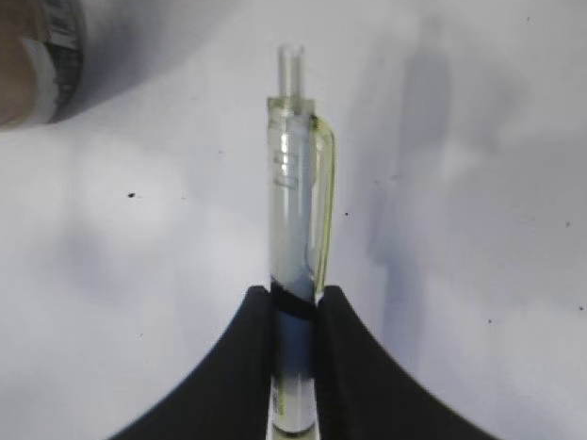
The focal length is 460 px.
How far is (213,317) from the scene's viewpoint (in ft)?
0.594

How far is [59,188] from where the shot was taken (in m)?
0.175

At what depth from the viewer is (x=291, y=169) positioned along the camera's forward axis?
0.103m

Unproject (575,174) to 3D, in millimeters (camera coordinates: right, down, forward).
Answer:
(94, -15, 155)

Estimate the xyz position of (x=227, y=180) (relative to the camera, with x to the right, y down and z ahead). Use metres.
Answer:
(-0.024, -0.014, 0.168)

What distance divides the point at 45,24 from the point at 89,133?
0.044 m

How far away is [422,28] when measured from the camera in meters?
0.149

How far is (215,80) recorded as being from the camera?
0.522ft

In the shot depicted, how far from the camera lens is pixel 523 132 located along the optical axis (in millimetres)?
153

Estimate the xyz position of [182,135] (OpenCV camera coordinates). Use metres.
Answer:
(-0.040, -0.030, 0.165)

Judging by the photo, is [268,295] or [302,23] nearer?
[268,295]

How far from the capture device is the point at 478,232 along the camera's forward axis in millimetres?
163

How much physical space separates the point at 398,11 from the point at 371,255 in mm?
83

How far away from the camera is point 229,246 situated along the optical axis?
17.4cm

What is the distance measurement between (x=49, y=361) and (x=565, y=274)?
0.661 ft

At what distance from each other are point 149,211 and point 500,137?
0.127 meters

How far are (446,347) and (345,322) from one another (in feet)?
0.309

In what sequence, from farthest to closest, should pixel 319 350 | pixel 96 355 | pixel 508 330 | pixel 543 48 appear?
pixel 96 355, pixel 508 330, pixel 543 48, pixel 319 350

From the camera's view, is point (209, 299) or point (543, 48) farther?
point (209, 299)

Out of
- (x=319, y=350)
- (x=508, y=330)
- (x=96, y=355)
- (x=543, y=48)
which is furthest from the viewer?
(x=96, y=355)

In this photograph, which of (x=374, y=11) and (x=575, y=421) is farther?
(x=575, y=421)

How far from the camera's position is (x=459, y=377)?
0.579 feet

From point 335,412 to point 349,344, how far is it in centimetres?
1.3
